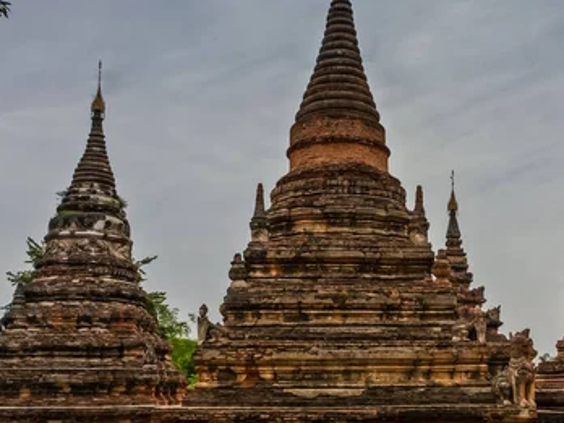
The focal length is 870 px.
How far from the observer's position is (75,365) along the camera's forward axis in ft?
75.6

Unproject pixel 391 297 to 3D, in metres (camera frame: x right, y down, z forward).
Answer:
(2.41, 1.89, 19.12)

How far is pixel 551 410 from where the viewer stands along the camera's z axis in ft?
78.9

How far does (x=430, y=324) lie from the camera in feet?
61.5

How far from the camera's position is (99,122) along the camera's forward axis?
29829 millimetres

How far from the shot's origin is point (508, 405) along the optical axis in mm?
17031

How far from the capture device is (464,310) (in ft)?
85.2

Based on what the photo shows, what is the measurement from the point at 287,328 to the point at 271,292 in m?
0.94

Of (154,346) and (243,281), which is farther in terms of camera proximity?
(154,346)

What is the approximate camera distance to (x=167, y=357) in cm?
2758

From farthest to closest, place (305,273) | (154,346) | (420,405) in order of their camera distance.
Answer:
(154,346)
(305,273)
(420,405)

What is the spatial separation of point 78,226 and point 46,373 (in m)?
5.50

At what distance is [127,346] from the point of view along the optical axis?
2344 centimetres

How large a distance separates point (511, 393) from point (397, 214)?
5.77 m

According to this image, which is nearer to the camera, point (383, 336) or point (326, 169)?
point (383, 336)

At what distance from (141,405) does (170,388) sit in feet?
6.33

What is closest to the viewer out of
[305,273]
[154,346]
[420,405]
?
[420,405]

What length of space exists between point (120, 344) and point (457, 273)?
1389 centimetres

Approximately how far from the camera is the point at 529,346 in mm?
23590

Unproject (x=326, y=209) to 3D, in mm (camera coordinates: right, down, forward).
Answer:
(1084, -39, 21136)

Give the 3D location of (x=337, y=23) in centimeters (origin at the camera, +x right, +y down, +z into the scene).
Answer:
(159, -532, 2477)

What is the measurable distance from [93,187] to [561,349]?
57.4 ft

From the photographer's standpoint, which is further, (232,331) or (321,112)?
(321,112)
